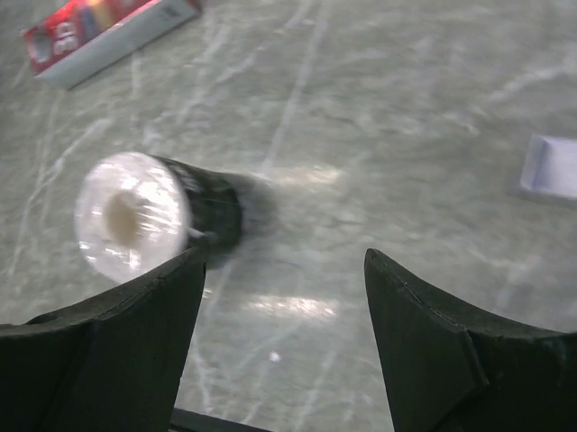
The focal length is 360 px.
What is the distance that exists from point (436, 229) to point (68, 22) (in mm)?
424

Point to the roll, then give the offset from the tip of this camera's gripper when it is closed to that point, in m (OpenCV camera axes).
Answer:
(150, 216), offset (-0.100, -0.017, 0.106)

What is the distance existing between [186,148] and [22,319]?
0.32 metres

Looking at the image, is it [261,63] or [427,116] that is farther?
[261,63]

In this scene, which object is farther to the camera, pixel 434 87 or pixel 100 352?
pixel 434 87

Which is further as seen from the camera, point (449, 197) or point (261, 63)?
point (261, 63)

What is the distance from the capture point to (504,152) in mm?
274

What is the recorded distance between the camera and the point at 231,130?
13.78 inches

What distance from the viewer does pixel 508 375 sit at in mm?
51

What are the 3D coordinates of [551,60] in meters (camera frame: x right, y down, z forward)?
(0.193, -0.116, 0.265)

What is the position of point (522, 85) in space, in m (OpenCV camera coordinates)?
(0.175, -0.100, 0.270)

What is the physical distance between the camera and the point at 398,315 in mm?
99

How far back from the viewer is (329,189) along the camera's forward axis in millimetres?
318

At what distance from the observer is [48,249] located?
430 millimetres

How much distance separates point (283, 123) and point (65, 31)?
261 mm

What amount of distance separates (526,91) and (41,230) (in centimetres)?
53.2

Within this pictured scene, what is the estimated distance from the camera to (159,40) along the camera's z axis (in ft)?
1.24

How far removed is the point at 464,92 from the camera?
283 millimetres
